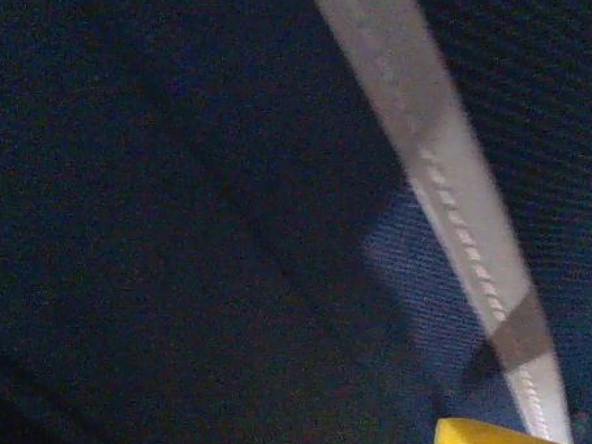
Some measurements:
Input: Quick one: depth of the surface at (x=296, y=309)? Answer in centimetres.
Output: 8
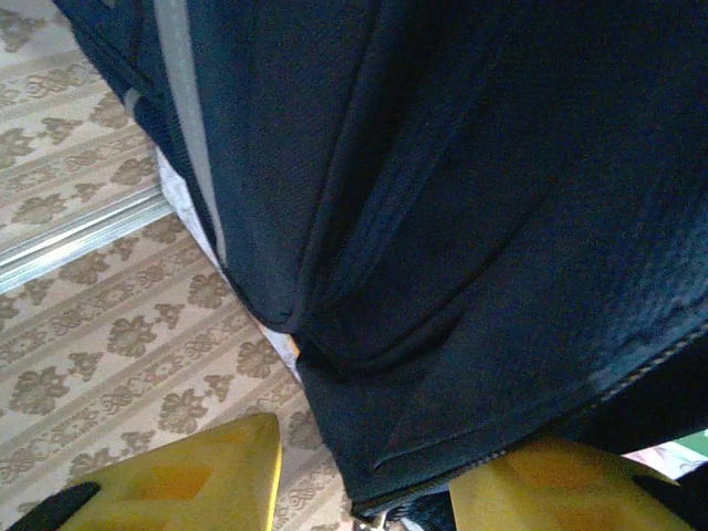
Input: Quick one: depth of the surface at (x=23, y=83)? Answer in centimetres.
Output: 43
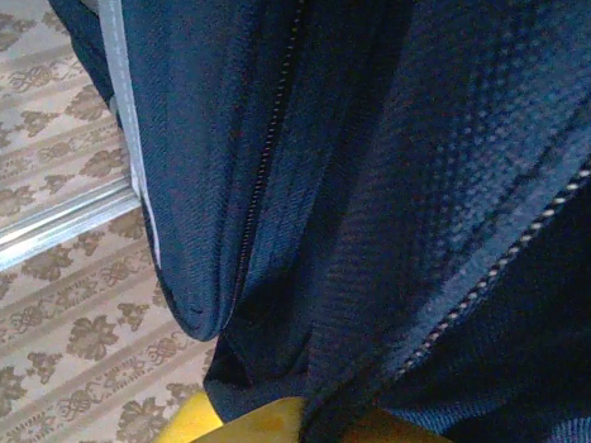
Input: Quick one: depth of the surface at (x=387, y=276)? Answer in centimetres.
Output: 6
